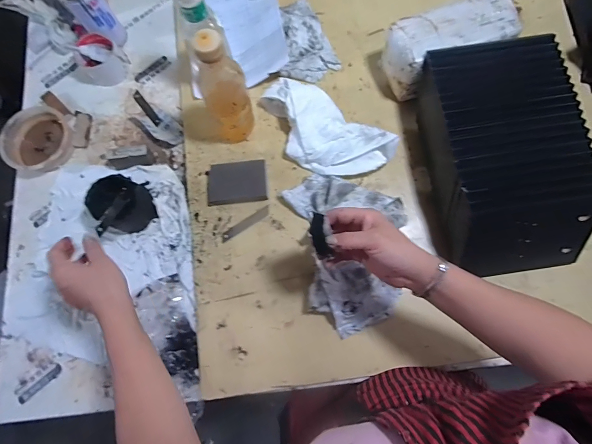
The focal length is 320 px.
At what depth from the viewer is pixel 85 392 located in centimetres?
53.6

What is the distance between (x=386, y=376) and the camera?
19.13 inches

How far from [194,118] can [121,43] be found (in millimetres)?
252

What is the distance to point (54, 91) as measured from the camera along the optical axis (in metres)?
0.65

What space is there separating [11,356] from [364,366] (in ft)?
1.94

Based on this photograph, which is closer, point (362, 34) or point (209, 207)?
point (209, 207)

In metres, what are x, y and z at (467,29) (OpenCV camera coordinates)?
(0.285, -0.319, 0.534)

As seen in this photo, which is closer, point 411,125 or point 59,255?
point 59,255

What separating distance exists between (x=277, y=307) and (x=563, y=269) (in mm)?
487

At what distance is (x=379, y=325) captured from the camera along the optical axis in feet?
1.71

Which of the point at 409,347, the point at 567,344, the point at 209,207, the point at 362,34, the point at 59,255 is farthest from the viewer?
the point at 362,34

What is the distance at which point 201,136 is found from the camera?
24.09 inches

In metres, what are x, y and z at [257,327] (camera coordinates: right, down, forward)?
(-0.064, 0.175, 0.536)

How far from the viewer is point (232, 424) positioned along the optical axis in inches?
51.30

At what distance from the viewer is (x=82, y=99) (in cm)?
65.5

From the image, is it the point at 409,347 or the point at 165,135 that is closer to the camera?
the point at 409,347

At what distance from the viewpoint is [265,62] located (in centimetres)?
60.9

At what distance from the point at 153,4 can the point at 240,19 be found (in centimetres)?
21.7

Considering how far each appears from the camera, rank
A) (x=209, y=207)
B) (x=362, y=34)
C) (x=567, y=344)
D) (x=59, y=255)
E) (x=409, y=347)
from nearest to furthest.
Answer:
(x=567, y=344) → (x=59, y=255) → (x=409, y=347) → (x=209, y=207) → (x=362, y=34)

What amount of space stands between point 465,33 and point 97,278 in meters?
0.67

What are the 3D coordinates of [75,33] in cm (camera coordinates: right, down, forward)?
(-45.9, -39.2, 66.7)

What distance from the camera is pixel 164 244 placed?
0.58m

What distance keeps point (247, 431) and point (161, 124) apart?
4.024 feet
